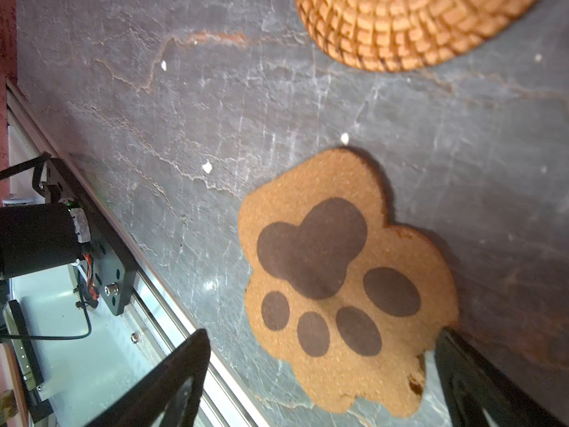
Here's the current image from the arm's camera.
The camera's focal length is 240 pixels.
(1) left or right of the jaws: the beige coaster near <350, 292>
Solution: right
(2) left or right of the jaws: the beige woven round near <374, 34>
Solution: right
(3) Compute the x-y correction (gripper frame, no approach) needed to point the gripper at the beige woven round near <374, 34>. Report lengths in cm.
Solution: right: 2 cm and up: 10 cm
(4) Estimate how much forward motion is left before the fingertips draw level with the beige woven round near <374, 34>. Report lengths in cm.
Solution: 5 cm
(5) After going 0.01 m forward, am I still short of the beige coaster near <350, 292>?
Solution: yes
